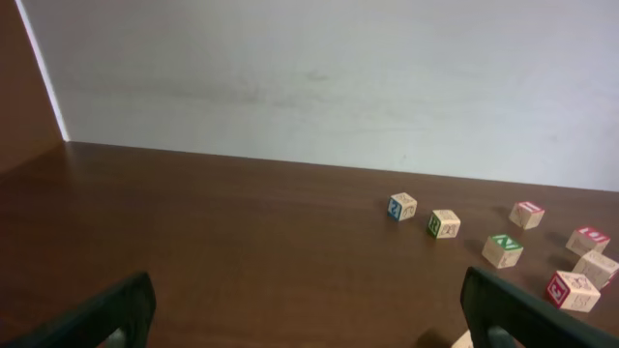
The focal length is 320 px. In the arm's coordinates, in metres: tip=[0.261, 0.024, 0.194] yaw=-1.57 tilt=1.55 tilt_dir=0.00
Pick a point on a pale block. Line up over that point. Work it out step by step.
Pale block: pixel (573, 293)
Going straight down, the gripper lands: below the image
Error right in the image ≈ 0.299 m
Error up in the image ≈ 0.174 m
Image right, in the arm's axes = (cos(yaw), sin(yaw)) = (cos(-1.57), sin(-1.57)) = (0.001, -1.000)
Image up, in the arm's axes = (-sin(yaw), cos(yaw)) = (1.000, 0.001)
Move = error right * image right + error up * image up = 0.299 * (0.001, -1.000) + 0.174 * (1.000, 0.001) = (0.174, -0.299) m
New position = tip + move = (0.261, 0.024) + (0.174, -0.299) = (0.435, -0.275) m
Distance to move = sqrt(0.174^2 + (-0.299)^2) = 0.346 m
Lined up already (within 0.02 m)? 0.346 >= 0.02, so no
